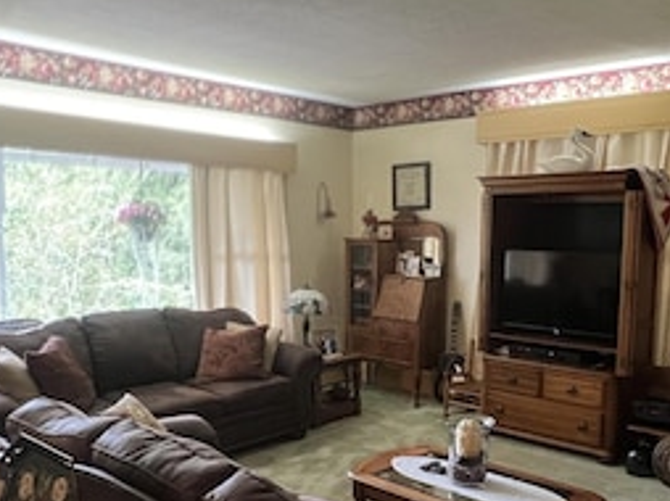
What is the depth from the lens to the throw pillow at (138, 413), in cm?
258.6
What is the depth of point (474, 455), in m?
2.82
